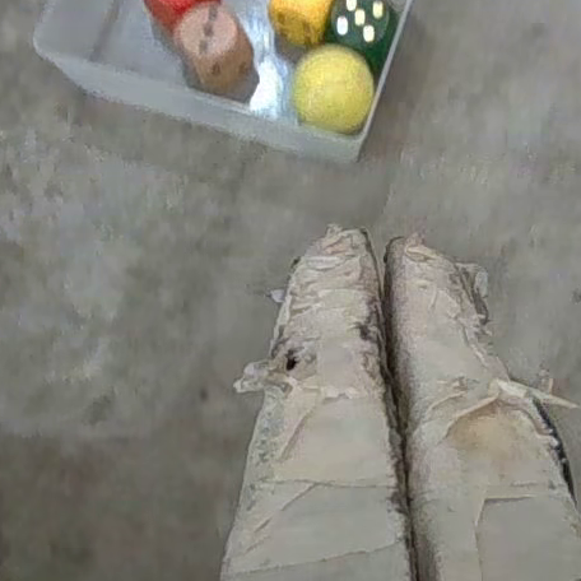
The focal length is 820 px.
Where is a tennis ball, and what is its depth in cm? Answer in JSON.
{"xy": [330, 73], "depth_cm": 61.3}
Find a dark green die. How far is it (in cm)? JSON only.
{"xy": [363, 12], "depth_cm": 63.1}
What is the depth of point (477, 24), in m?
0.682
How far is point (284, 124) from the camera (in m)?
0.618
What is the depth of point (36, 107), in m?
0.686
